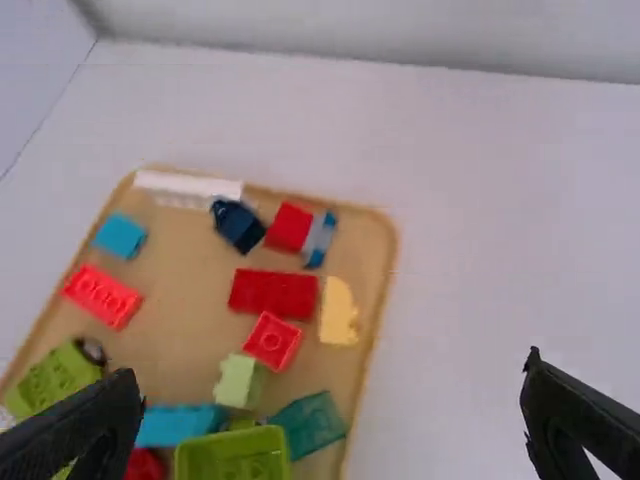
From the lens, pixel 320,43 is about 0.439 m away.
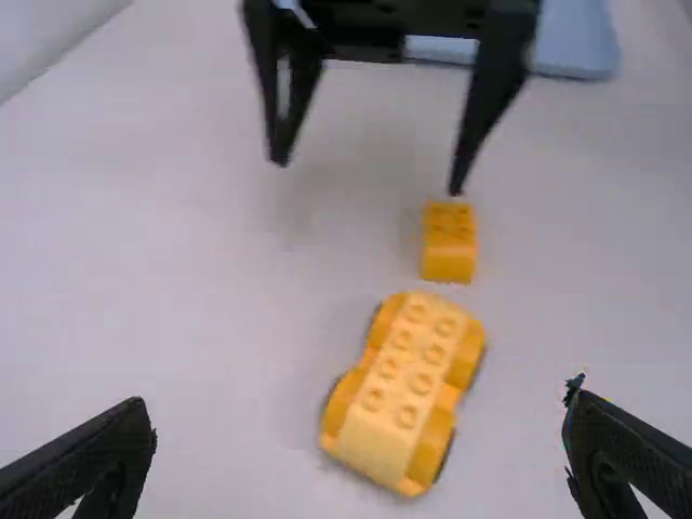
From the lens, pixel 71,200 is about 0.315 m away.
